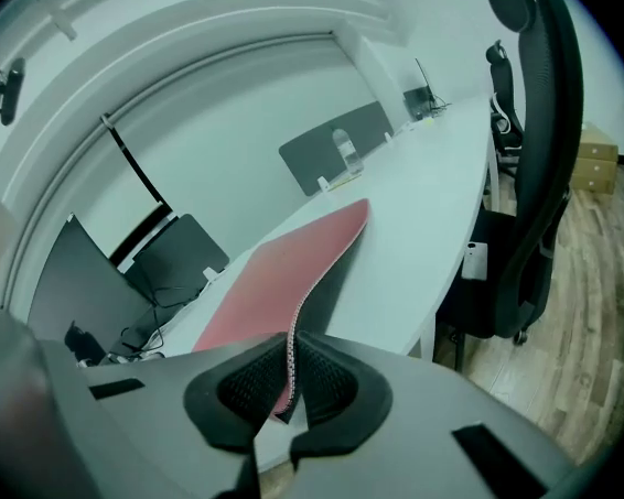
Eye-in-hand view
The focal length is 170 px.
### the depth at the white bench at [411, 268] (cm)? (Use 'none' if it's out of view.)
19.1 cm.

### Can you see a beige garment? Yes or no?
No.

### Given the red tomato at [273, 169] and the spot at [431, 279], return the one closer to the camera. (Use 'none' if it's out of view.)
none

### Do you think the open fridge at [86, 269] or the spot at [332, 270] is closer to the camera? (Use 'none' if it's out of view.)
none

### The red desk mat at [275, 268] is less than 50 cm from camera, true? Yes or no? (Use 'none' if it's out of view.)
Yes.

